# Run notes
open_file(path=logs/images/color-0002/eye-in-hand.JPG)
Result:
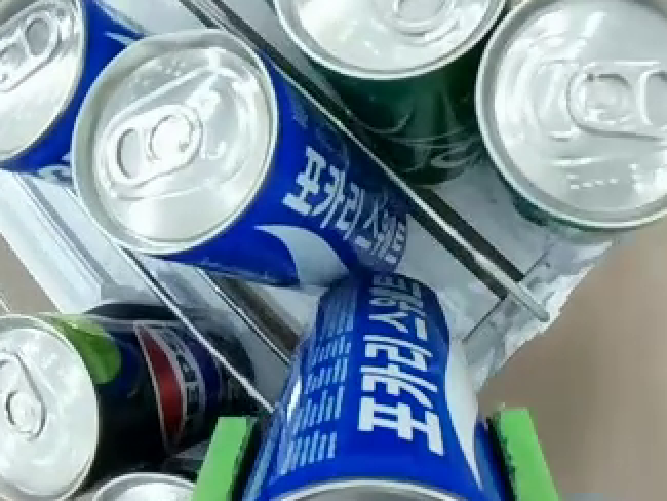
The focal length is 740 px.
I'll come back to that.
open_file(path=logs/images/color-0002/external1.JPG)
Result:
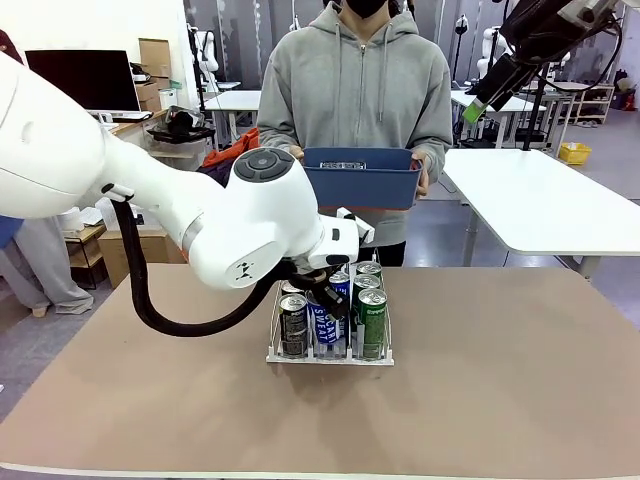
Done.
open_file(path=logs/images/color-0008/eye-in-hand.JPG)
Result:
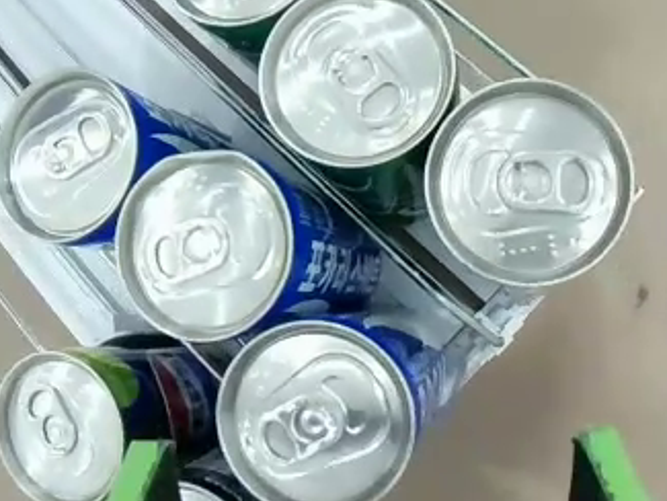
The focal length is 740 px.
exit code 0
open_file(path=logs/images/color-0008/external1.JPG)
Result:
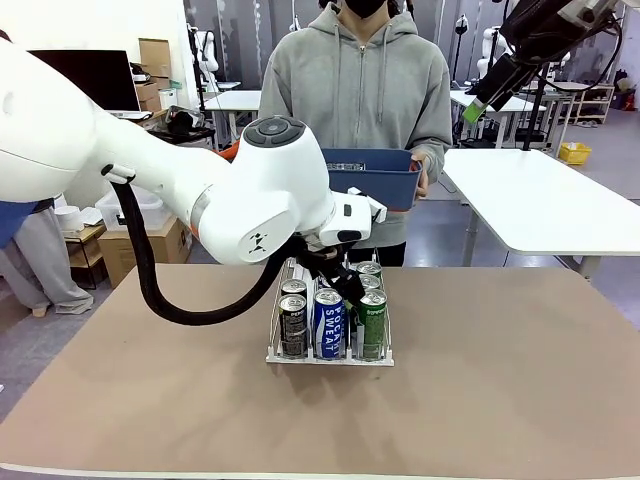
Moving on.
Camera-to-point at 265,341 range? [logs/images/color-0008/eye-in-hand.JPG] 188 millimetres
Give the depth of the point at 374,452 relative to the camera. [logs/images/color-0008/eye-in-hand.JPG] 184 millimetres
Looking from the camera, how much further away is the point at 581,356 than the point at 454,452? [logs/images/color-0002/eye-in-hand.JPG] 152 millimetres
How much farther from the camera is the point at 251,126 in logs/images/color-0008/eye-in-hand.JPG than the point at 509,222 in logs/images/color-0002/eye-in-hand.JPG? 65 millimetres
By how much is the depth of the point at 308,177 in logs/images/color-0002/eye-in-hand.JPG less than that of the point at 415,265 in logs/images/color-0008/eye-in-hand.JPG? 147 millimetres
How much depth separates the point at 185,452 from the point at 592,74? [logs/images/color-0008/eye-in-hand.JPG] 63 millimetres
